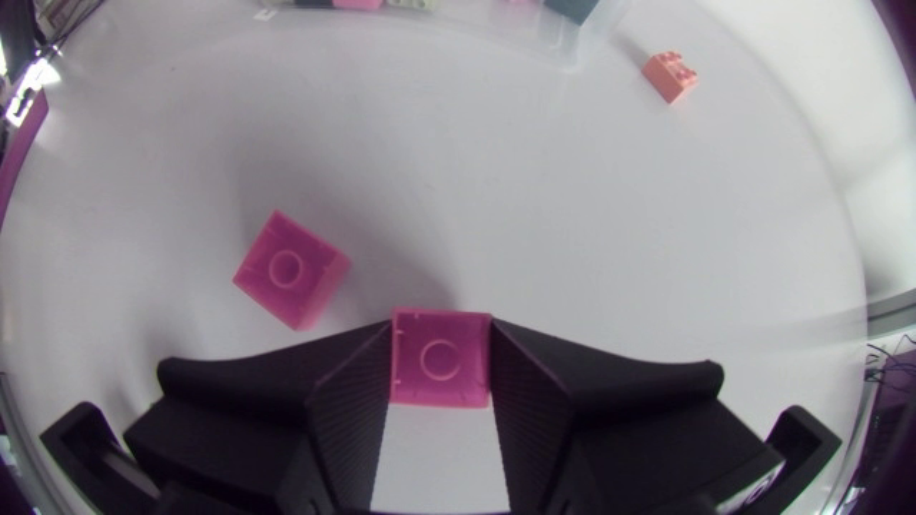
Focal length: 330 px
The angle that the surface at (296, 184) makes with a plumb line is 90 deg.
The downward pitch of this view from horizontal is 76 deg.
